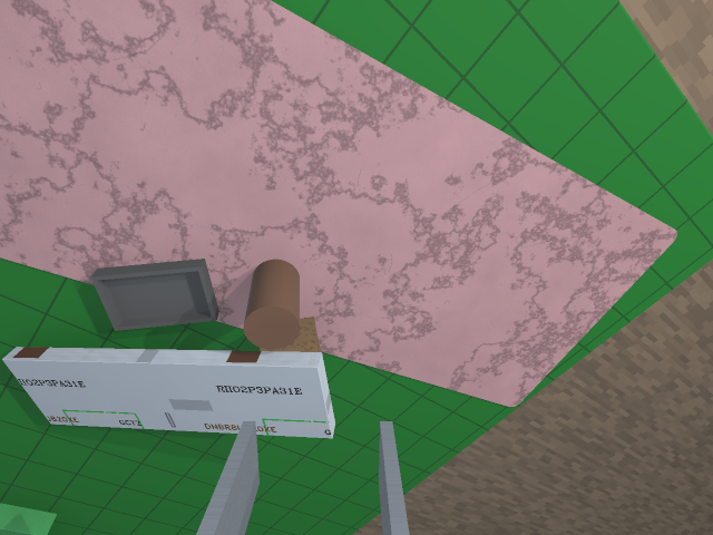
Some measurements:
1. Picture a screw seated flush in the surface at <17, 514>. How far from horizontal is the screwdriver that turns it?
~0°.
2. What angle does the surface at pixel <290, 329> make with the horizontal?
~0°.
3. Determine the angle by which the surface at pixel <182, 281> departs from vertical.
~90°.
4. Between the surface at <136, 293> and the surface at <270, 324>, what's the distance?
~0.112 m.
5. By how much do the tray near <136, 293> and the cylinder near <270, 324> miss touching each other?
~0.029 m.
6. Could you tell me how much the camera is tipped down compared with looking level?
~58°.
